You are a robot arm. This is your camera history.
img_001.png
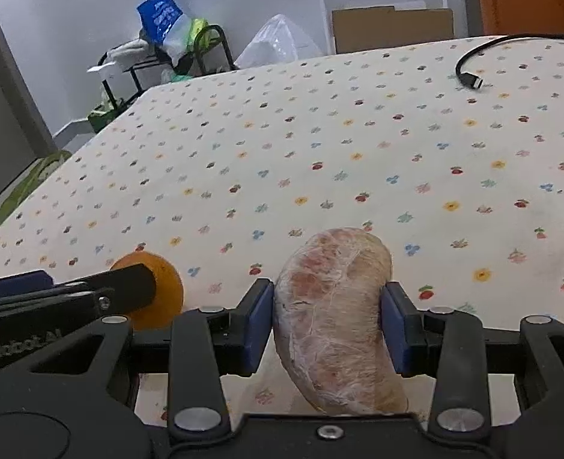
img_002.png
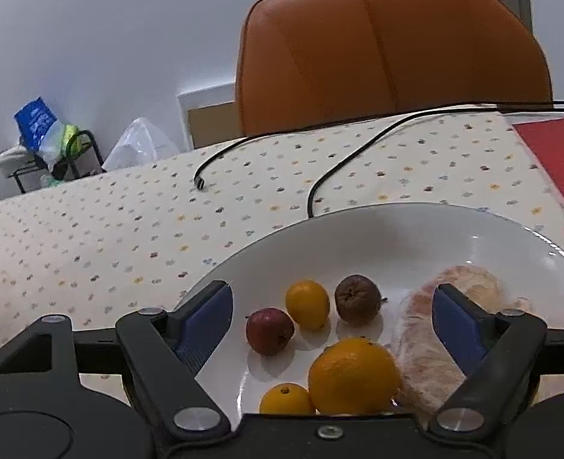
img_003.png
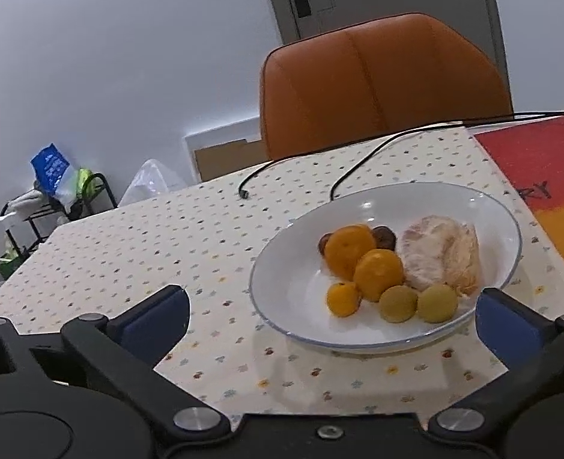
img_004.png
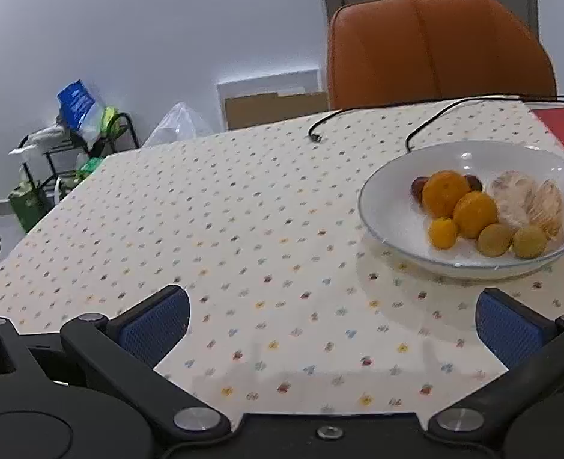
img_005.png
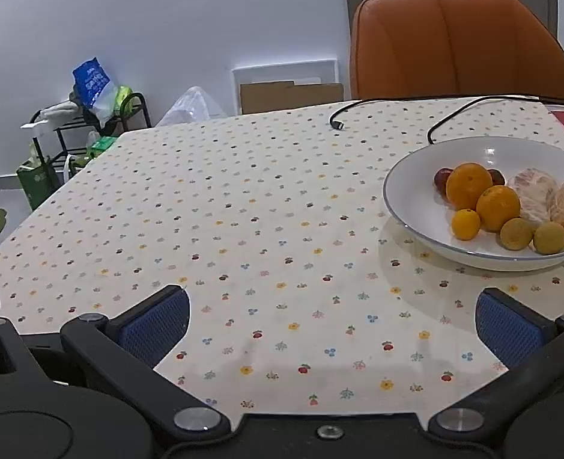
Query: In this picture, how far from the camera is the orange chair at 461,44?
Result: About 76cm
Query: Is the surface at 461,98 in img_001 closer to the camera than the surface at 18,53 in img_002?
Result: Yes
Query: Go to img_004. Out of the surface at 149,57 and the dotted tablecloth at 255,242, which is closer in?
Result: The dotted tablecloth at 255,242
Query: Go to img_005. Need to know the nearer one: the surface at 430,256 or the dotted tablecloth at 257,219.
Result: The surface at 430,256
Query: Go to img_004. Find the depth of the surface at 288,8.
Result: About 166cm
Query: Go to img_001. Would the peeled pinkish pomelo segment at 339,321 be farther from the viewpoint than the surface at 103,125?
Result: No
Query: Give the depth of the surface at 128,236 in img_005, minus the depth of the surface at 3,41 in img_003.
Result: -132cm
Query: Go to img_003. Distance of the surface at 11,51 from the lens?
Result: About 180cm
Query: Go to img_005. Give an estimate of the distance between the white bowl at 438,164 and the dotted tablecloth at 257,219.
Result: About 19cm
